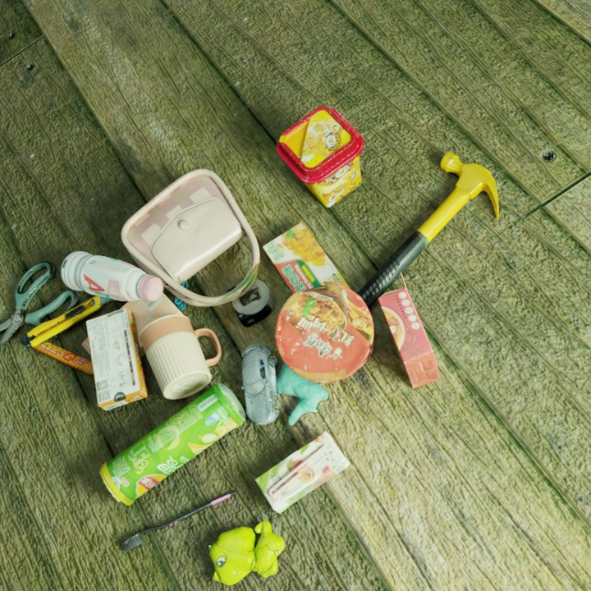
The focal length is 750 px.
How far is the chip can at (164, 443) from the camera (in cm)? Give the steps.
Edges: (109, 490), (237, 398)
Actual span across the line of sight: about 23.2 cm
Apparent span = sqrt((237 - 109)^2 + (490 - 398)^2) = 158 px
Distance = focal length * actual span / apparent span = 750 * 23.2 / 158 = 110.1 cm
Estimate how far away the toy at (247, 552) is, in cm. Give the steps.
Edges: (210, 558), (285, 543)
Actual span across the line of sight: about 10.4 cm
Apparent span = sqrt((285 - 210)^2 + (558 - 543)^2) = 76 px
Distance = focal length * actual span / apparent span = 750 * 10.4 / 76 = 102.6 cm
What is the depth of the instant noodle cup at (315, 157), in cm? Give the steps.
Edges: (297, 120), (356, 187)
Actual span across the line of sight: about 14.2 cm
Apparent span = sqrt((356 - 297)^2 + (187 - 120)^2) = 89 px
Distance = focal length * actual span / apparent span = 750 * 14.2 / 89 = 119.7 cm
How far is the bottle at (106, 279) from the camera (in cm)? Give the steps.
Edges: (61, 266), (163, 290)
Actual span across the line of sight: about 17.2 cm
Apparent span = sqrt((163 - 61)^2 + (290 - 266)^2) = 105 px
Distance = focal length * actual span / apparent span = 750 * 17.2 / 105 = 122.9 cm
